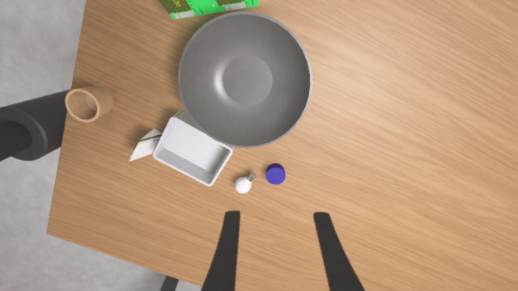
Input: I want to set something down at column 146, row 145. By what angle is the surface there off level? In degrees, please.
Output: 72
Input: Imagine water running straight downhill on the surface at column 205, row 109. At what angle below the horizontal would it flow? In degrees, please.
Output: 52
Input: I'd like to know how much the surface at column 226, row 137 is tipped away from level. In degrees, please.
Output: 64
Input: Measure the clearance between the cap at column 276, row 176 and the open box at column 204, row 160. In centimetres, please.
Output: 6.6
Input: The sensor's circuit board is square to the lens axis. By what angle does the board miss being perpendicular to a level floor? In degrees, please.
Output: 67
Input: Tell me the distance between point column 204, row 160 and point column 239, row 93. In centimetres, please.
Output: 12.7
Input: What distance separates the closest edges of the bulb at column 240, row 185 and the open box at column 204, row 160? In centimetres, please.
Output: 3.2
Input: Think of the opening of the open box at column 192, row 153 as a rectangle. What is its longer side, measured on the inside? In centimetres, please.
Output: 9.3
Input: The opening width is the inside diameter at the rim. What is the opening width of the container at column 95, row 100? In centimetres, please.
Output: 4.0
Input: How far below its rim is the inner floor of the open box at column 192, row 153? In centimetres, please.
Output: 3.4
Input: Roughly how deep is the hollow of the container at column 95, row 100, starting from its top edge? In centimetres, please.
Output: 3.4
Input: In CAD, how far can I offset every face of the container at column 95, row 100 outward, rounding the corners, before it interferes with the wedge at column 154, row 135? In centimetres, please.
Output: 6.5
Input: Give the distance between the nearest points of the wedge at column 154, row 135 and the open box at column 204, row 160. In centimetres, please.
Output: 0.6
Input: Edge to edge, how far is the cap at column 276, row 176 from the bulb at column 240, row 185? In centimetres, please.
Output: 1.6
